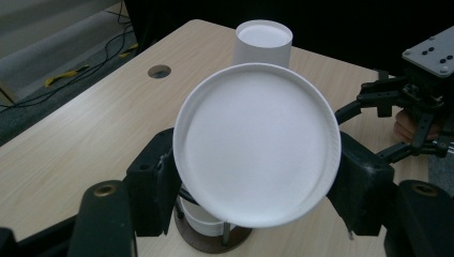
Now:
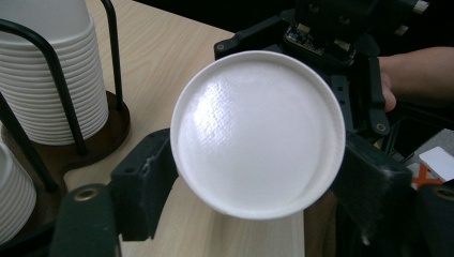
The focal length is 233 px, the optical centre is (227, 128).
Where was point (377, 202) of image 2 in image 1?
on the gripper
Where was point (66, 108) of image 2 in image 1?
hidden
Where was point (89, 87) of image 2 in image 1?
hidden
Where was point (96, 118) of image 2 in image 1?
hidden
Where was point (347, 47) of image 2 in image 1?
moved
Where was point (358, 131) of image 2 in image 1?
moved
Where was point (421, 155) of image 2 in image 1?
out of view
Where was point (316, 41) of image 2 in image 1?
moved
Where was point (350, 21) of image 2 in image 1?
moved
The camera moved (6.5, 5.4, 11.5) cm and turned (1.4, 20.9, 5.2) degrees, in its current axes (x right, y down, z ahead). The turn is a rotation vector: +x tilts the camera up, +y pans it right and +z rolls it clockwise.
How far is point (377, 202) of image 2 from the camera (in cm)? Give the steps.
Match in image 1: it moves with the camera, so can't triangulate
Estimated depth: about 6.7 cm
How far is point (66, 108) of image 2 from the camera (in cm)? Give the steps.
Match in image 1: hidden, so can't triangulate
Estimated depth: about 16.7 cm
